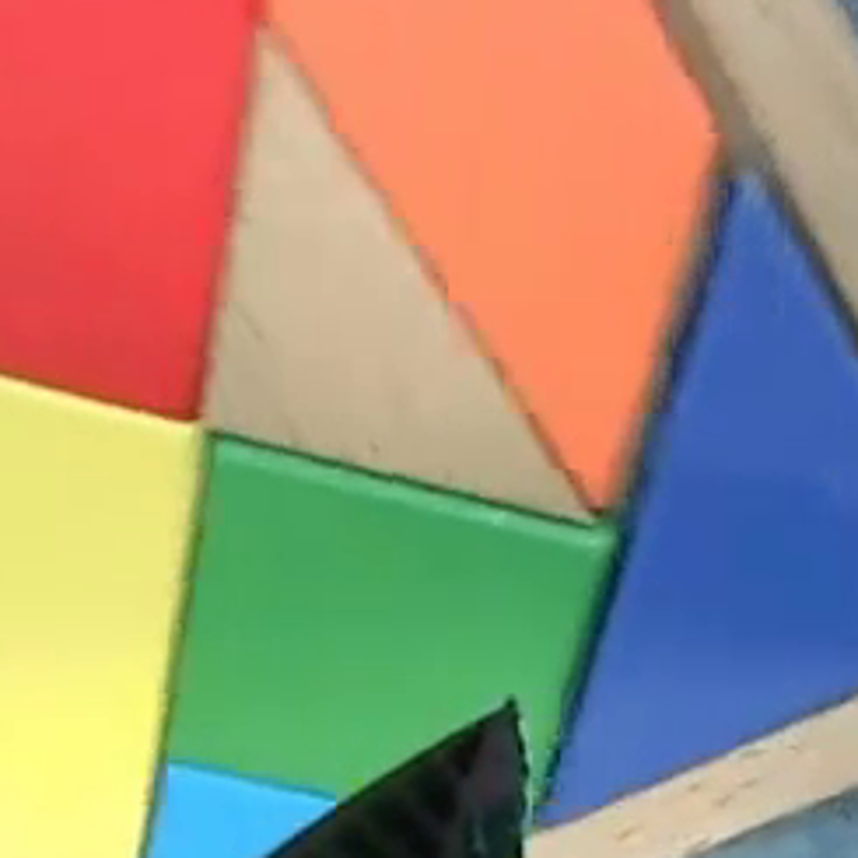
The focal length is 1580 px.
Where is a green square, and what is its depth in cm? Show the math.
Position in the image: (390, 611)
Endpoints: (186, 595), (571, 685)
Apparent span = sqrt((571 - 186)^2 + (685 - 595)^2) = 395 px
True span ≈ 3.5 cm
Depth = focal length * true span / apparent span = 1580 * 3.5 / 395 = 14.0 cm
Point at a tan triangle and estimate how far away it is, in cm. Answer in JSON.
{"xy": [341, 316], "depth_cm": 12.9}
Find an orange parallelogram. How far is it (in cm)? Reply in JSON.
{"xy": [499, 75], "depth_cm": 12.0}
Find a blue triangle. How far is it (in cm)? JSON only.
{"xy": [775, 488], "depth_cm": 13.5}
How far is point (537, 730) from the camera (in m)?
0.147
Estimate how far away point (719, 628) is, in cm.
14.2
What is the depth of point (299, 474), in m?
0.135
